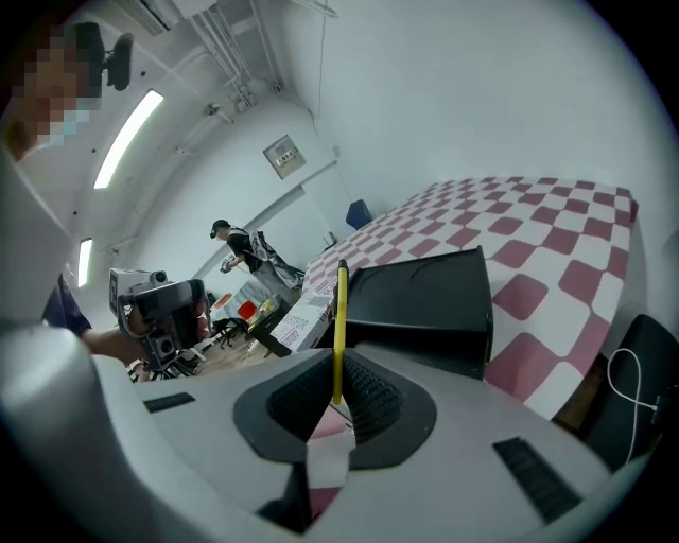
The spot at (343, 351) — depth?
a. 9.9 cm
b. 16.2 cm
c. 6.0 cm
a. 9.9 cm
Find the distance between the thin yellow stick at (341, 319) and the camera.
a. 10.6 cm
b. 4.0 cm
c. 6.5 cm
a. 10.6 cm
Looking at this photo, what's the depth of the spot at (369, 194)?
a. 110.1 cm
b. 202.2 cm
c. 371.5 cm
b. 202.2 cm
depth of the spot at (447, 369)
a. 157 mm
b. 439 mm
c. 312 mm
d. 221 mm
a. 157 mm
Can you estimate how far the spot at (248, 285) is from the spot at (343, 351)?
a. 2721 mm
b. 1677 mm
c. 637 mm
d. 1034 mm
a. 2721 mm
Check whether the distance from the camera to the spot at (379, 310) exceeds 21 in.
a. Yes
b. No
b. No
